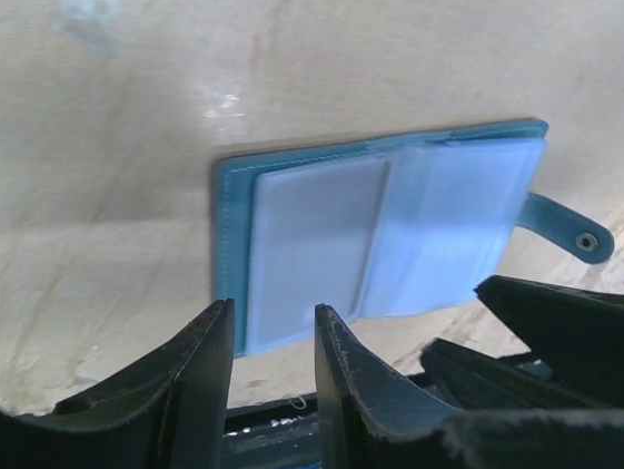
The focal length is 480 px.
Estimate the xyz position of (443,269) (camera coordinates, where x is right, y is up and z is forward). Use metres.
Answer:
(0.066, -0.017, 0.244)

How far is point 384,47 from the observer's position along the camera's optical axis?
165 millimetres

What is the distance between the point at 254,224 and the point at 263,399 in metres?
0.127

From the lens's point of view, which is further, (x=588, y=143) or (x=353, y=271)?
(x=588, y=143)

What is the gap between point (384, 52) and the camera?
16.6 cm

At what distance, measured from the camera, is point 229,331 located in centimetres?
13.3

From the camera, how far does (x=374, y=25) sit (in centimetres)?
15.8

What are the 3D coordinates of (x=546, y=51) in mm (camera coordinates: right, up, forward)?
(99, 77, 202)

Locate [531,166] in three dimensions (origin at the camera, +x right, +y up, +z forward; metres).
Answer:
(0.100, 0.031, 0.221)

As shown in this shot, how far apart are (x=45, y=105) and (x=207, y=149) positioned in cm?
4.9

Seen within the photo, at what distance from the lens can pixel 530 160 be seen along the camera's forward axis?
21.8 centimetres

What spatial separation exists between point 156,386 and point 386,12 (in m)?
0.135

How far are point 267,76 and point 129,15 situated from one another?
4.4cm

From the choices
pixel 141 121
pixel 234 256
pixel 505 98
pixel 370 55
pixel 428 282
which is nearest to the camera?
pixel 141 121

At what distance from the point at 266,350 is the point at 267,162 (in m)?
0.100

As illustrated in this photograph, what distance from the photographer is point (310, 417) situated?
11.44 inches

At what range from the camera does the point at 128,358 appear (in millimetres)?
196

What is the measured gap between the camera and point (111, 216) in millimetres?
155

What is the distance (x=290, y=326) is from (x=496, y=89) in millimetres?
136

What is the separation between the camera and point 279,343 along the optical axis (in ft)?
0.744

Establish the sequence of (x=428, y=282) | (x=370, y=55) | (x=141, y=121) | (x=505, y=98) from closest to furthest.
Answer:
(x=141, y=121)
(x=370, y=55)
(x=505, y=98)
(x=428, y=282)

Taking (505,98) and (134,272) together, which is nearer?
(134,272)

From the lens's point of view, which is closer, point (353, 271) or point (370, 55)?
point (370, 55)
